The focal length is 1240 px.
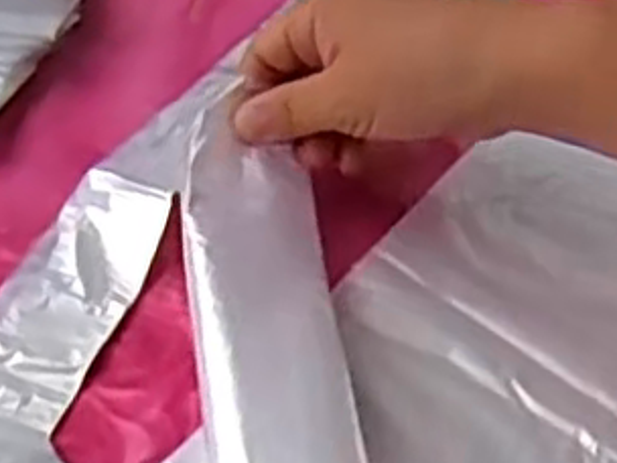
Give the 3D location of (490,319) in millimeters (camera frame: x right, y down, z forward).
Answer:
(63, 31, 437)

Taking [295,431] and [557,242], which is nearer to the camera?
[295,431]

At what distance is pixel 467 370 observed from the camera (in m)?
0.422

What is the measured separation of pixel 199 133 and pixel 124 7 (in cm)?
13.8

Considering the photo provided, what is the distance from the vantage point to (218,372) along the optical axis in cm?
39.3

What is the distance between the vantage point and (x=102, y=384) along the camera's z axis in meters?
0.420

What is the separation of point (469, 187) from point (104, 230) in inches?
5.53

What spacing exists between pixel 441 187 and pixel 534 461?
123mm

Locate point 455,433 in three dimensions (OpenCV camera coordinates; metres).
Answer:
(0.048, 0.066, 0.405)

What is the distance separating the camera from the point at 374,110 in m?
0.427

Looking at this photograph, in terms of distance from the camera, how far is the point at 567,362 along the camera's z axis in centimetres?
42.5

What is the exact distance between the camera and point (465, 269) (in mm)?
452

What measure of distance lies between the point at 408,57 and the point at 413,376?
0.349 feet

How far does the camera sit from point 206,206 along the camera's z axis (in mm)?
434

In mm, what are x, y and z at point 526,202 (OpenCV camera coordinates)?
(82, -11, 478)

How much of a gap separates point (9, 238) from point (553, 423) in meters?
0.212

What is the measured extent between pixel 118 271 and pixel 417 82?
0.128m

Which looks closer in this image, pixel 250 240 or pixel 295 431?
pixel 295 431

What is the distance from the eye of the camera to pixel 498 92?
410 mm

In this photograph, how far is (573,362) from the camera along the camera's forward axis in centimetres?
42.4
